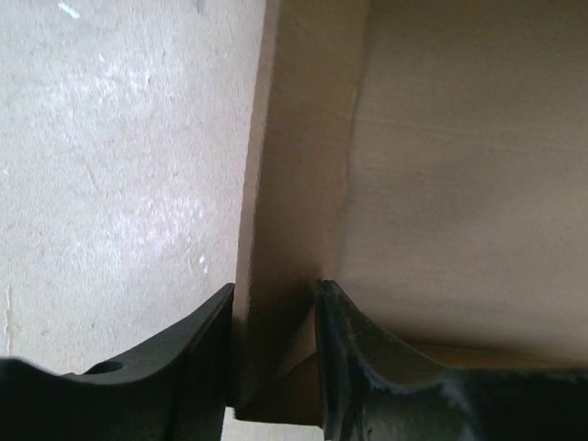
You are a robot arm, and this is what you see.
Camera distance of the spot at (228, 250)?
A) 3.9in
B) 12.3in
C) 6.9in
C
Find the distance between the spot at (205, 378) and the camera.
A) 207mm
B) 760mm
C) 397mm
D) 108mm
D
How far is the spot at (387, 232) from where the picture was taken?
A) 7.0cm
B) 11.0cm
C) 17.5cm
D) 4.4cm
C
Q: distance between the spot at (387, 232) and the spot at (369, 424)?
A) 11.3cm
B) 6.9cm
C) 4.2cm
A
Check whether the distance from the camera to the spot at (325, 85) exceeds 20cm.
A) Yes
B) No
B
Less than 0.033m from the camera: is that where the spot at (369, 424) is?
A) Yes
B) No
B
